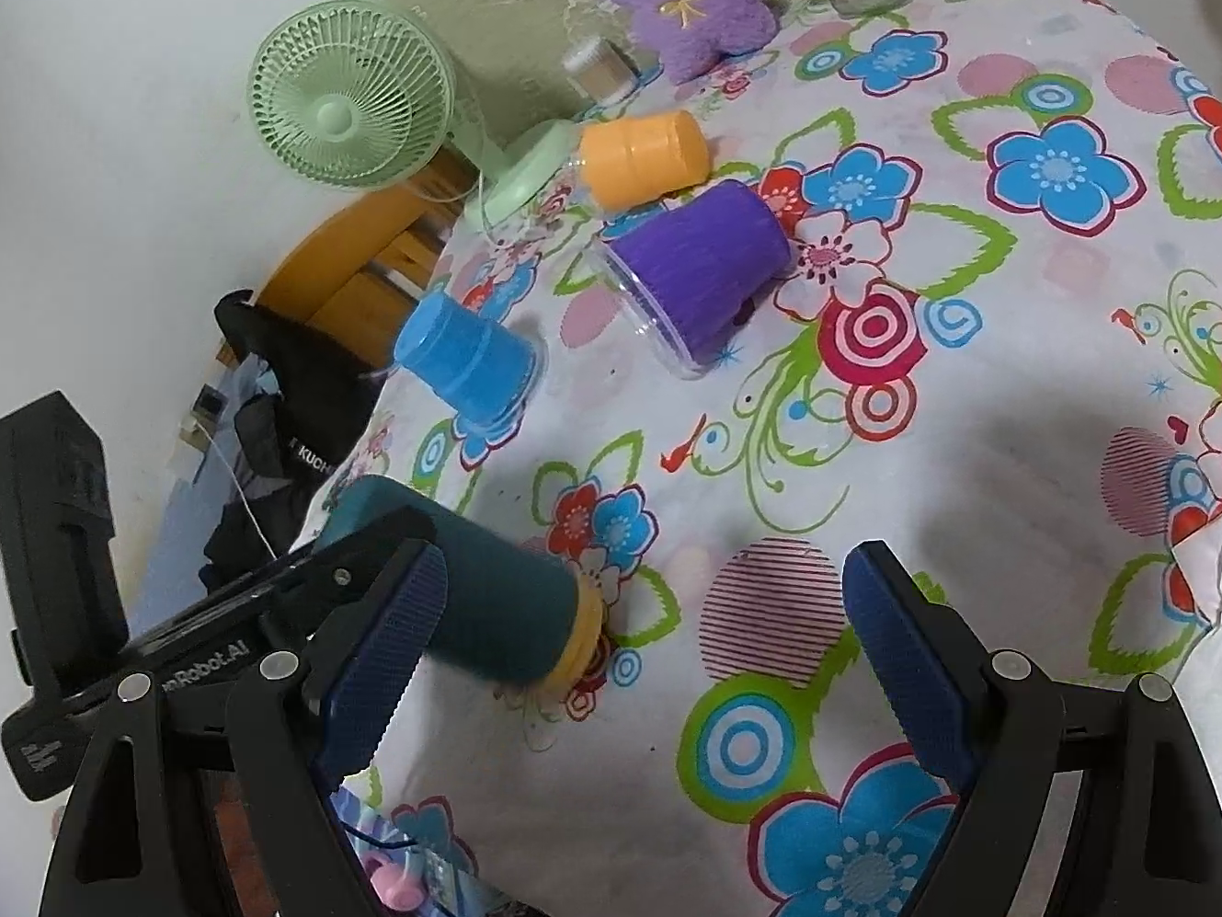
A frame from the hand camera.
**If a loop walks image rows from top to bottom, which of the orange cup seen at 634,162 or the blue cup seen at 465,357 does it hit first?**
the orange cup

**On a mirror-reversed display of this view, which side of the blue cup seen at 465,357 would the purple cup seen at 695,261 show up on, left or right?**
left

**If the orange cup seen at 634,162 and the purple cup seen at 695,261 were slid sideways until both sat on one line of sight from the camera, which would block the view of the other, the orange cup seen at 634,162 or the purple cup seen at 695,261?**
the purple cup

